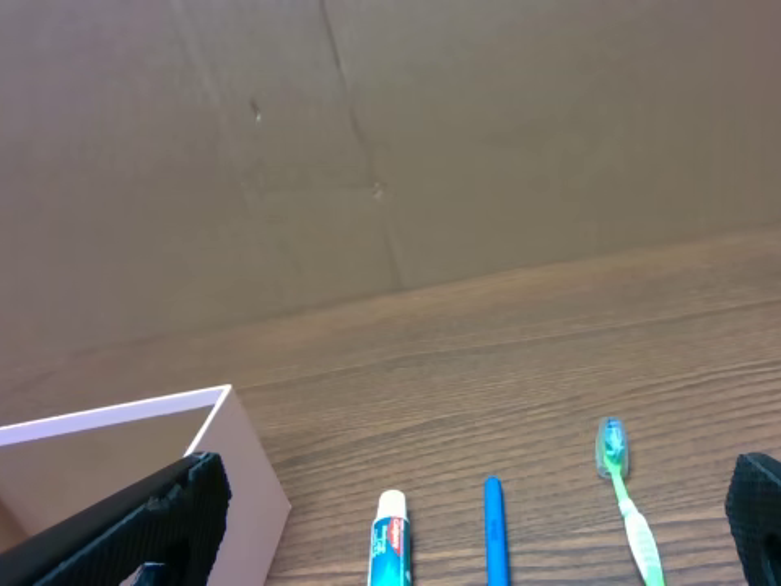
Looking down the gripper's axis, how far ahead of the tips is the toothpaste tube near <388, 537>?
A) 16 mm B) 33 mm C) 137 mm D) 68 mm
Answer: C
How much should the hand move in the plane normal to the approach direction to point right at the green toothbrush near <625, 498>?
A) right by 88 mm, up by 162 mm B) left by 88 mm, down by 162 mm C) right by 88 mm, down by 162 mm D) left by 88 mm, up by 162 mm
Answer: C
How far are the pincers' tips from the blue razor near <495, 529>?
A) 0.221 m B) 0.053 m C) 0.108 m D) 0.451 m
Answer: A
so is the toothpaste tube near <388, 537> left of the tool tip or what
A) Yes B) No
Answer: A
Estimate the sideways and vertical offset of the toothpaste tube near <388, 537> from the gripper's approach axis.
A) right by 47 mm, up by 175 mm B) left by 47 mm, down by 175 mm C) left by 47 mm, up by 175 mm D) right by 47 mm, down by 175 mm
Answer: B
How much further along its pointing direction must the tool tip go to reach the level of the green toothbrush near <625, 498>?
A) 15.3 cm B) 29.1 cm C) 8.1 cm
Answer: A
